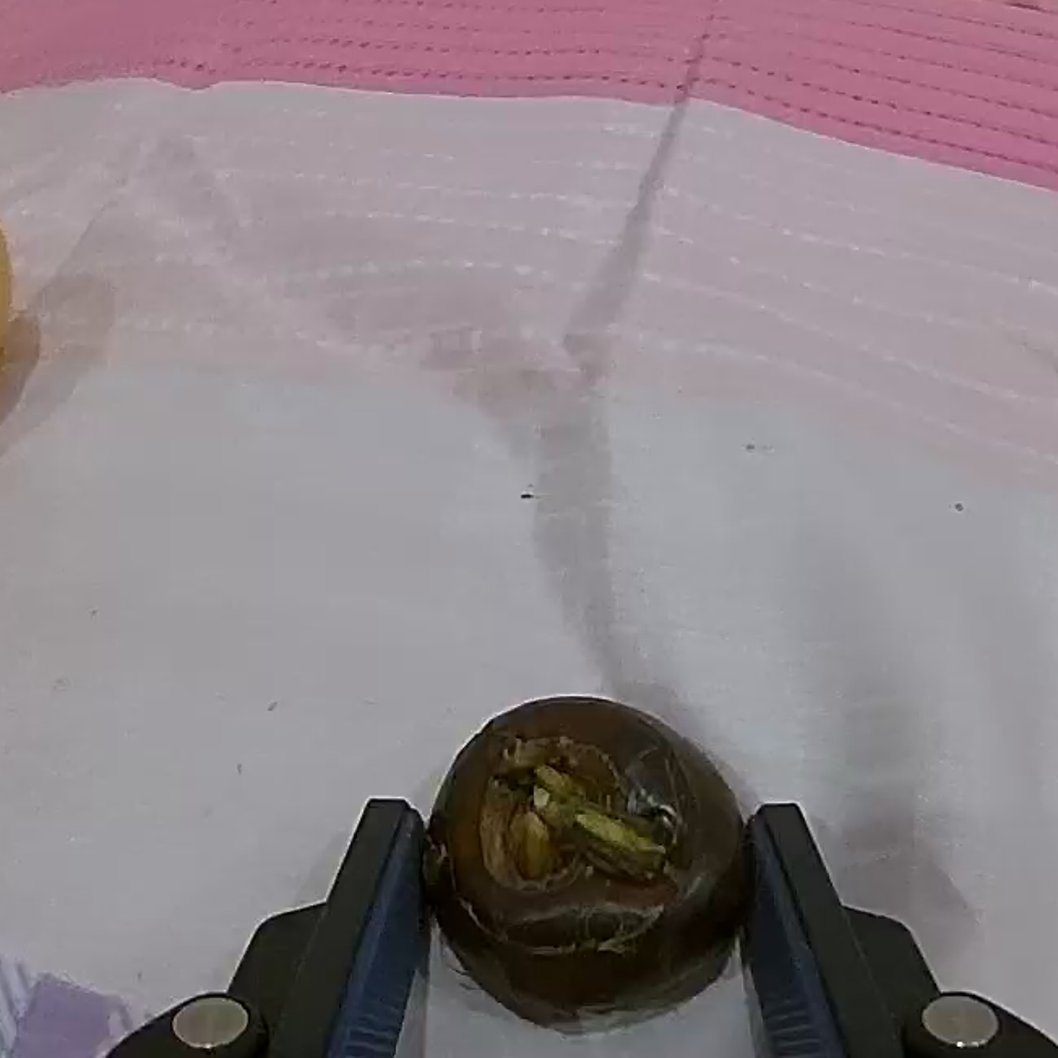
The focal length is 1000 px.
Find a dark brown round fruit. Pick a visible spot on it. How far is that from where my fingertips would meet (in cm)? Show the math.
Where the fingertips would meet: at (587, 858), depth: about 12.9 cm
Dark brown round fruit: at (570, 922), depth: about 10.0 cm
Ahead = object depth - fingertip depth = 10.0 - 12.9 = -2.9 cm
Right of the fingertips: about -0.2 cm
Down from the fingertips: about -0.1 cm
Total distance = sqrt(ahead^2 + right^2 + down^2) = sqrt((-2.9)^2 + (-0.2)^2 + (-0.1)^2) = 2.9 cm
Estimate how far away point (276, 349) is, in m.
0.186
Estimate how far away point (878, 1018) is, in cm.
7.9
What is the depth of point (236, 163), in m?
0.233
